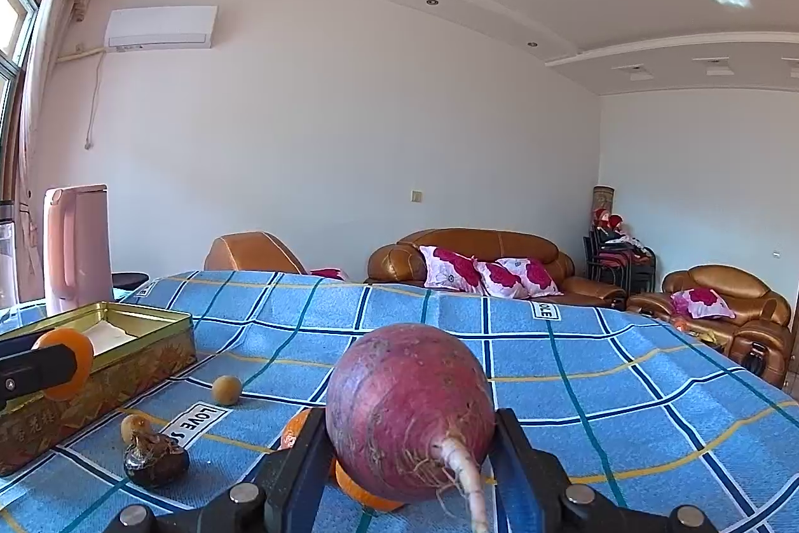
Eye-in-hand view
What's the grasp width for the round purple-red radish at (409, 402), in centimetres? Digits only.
4.4
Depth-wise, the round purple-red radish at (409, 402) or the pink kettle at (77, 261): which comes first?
round purple-red radish
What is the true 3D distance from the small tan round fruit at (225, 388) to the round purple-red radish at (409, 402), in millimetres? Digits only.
264
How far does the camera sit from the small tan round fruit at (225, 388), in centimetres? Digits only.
30.2
